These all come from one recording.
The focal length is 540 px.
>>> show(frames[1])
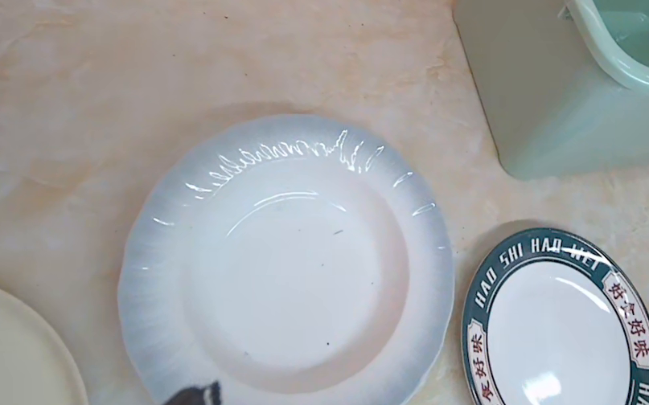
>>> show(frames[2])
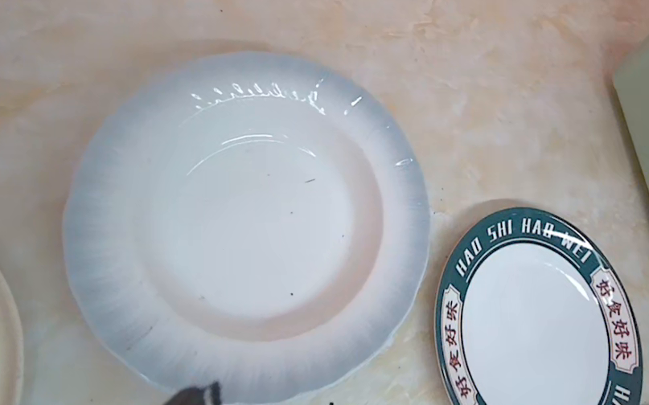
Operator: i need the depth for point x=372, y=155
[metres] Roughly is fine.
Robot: 0.40 m
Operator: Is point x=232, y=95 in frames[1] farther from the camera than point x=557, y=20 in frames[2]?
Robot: no
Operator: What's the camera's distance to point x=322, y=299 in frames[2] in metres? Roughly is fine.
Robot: 0.38 m
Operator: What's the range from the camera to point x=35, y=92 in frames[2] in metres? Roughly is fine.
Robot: 0.40 m
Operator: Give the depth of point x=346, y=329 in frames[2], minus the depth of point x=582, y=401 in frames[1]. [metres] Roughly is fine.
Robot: -0.06 m
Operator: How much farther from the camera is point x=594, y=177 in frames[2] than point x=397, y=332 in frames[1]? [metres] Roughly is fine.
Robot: 0.09 m
